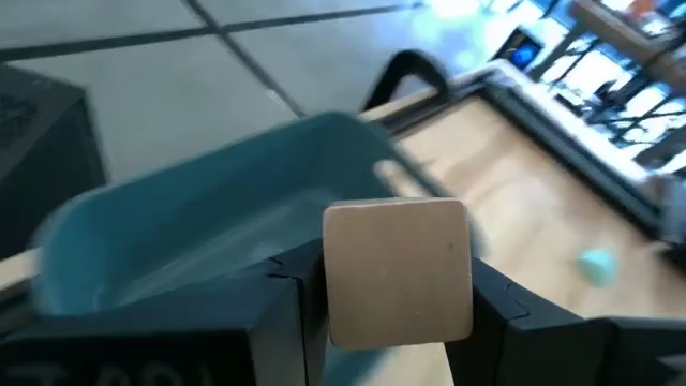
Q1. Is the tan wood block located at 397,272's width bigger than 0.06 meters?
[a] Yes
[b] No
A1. b

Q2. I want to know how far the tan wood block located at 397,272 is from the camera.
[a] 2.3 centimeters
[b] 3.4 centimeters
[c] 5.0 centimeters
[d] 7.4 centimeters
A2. d

